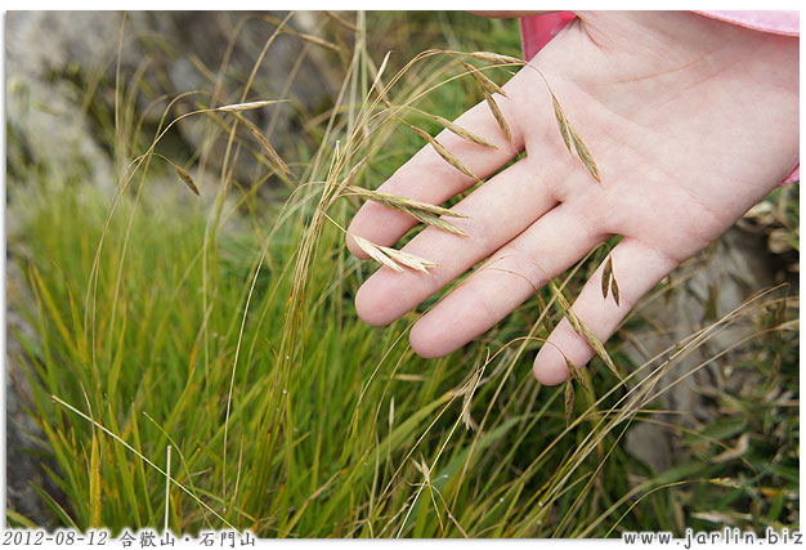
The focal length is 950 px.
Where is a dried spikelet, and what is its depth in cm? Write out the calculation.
Location: (413, 209)
Edge pixels: (348, 187), (466, 233)
Size in pixels = √((466 − 348)² + (233 − 187)²) = 127 px
Real size ≈ 3.8 cm
Distance from the camera = focal length × real size / size in pixels = 950 × 3.8 / 127 = 28.4 cm
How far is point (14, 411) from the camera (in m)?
0.331
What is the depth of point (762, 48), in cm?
31.7
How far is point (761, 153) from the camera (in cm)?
31.9
